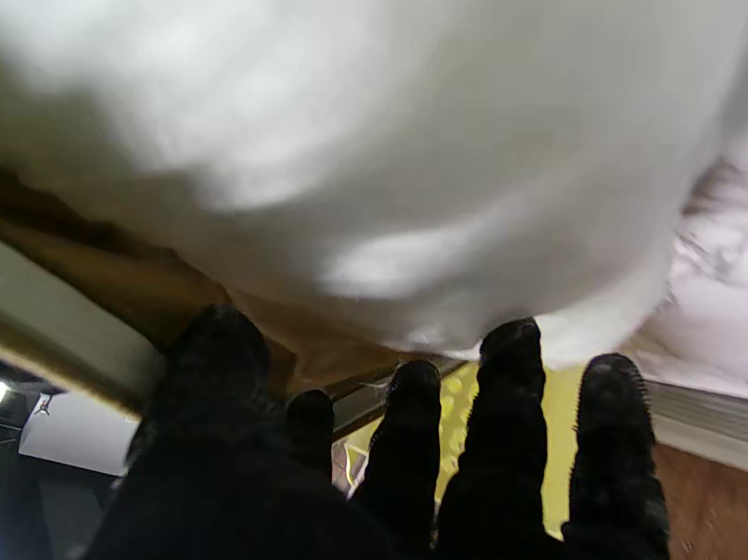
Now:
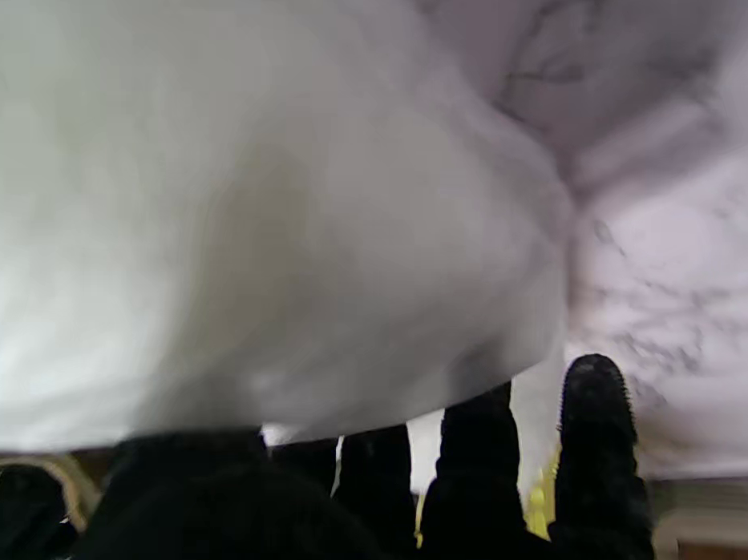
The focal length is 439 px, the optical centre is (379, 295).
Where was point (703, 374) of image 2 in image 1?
[728, 283]
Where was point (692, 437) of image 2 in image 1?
[685, 348]
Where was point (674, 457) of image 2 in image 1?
[660, 361]
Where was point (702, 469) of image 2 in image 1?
[682, 381]
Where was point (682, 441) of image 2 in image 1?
[674, 350]
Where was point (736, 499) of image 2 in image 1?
[697, 412]
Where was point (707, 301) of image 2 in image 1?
out of view
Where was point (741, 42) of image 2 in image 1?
out of view
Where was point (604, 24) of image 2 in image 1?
out of view
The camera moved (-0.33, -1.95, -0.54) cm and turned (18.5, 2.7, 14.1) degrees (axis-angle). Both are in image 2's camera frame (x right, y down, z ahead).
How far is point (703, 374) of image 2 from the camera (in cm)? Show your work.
Same point in image 1: (728, 283)
Lens distortion: small
With the camera's turn undone = (728, 283) rotated by (-18.5, -2.7, -14.1) degrees = (704, 342)
Shift in y = 342 - 374 = -32 px
Pixels from centre = 342 - 295 = 47 px
Depth = (focal length * move down - pixels from centre * move ahead) / shift = (439 * (-1.95) - 47 * (-0.54)) / (-32) = (-856.05 - (-25.38)) / (-32) = -830.67 / (-32) = 26.0 cm
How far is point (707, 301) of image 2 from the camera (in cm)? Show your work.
Same point in image 1: out of view, so can't triangulate
Estimated depth: about 19.9 cm
